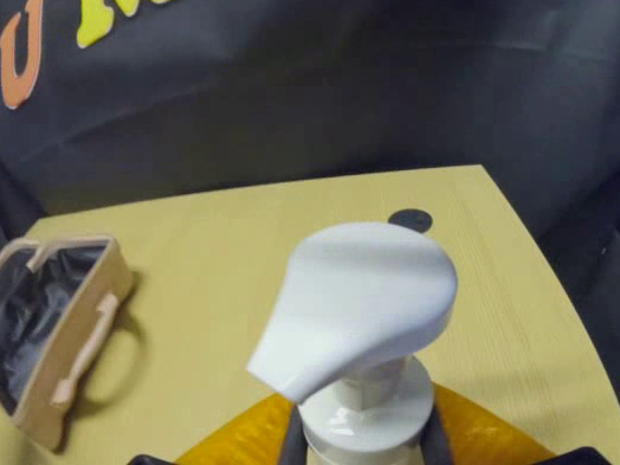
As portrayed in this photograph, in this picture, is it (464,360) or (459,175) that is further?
(459,175)

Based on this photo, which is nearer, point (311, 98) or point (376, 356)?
point (376, 356)

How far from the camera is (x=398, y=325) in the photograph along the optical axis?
72 millimetres

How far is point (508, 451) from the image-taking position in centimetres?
8.0

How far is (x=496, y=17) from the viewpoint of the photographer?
1.470 ft

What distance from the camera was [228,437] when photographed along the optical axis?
10.3 centimetres

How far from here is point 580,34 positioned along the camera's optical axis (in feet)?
1.427

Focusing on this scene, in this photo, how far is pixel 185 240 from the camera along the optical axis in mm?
548

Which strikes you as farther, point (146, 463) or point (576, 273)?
point (576, 273)

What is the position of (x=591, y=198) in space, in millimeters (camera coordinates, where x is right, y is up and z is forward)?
(557, 85, 629)

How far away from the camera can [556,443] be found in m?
0.203

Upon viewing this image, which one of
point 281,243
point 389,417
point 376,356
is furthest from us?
point 281,243

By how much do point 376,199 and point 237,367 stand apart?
0.327 meters

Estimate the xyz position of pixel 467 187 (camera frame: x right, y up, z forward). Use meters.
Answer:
(0.227, 0.077, 0.527)

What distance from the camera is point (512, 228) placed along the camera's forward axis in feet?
1.407

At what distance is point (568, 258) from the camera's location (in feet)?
2.419

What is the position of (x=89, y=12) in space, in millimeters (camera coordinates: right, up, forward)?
(-397, 427, 484)

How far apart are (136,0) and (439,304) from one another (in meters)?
0.666

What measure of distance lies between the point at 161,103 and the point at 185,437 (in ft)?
1.812

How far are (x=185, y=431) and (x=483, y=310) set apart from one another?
0.996 feet

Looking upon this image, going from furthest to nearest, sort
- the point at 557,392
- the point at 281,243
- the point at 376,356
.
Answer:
1. the point at 281,243
2. the point at 557,392
3. the point at 376,356

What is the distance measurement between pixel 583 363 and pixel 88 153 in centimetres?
83.4

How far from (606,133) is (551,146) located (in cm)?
12.4
